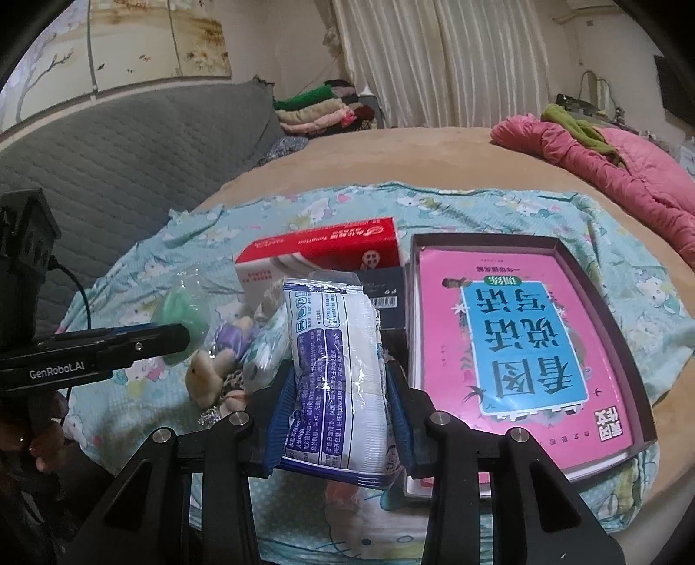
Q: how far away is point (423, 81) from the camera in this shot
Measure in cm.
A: About 191.2 centimetres
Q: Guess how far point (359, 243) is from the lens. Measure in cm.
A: About 24.8 centimetres
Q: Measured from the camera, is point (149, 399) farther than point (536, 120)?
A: Nope
